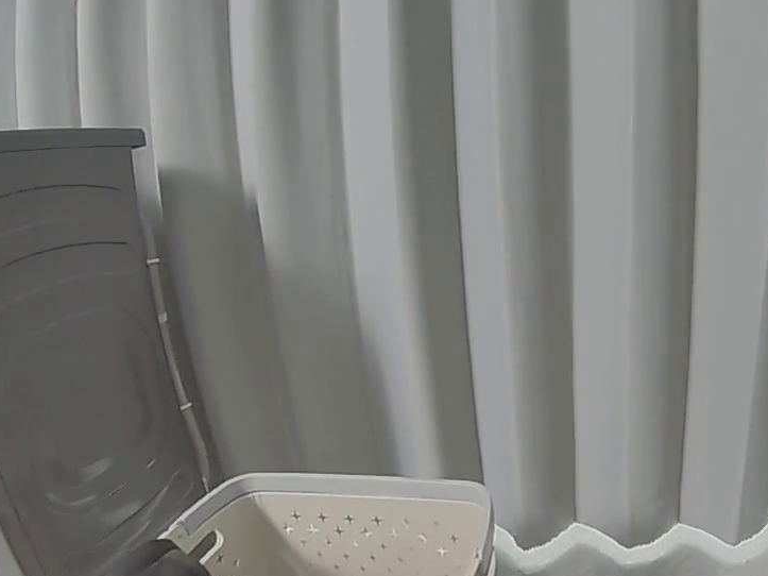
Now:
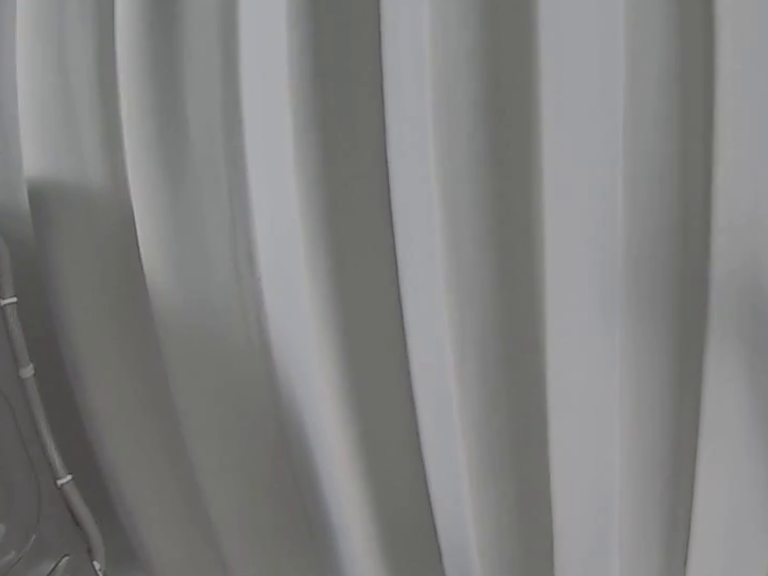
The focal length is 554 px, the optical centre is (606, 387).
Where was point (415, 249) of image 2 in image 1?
[480, 230]
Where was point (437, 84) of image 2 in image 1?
[501, 113]
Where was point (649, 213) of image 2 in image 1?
[650, 206]
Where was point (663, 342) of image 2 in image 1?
[660, 299]
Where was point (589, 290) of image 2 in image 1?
[606, 261]
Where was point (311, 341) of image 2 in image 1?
[399, 297]
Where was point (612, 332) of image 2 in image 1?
[623, 291]
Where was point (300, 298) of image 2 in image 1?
[392, 265]
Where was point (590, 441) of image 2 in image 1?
[606, 375]
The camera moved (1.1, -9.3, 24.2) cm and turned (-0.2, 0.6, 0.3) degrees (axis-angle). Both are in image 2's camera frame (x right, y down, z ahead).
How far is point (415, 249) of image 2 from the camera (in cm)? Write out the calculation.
In image 1: (480, 230)
Lens distortion: too large to triangulate
Depth by eye ~ 62.4 cm
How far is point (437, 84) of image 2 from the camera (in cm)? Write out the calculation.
In image 1: (501, 113)
Lens distortion: too large to triangulate
Depth by eye ~ 52.1 cm
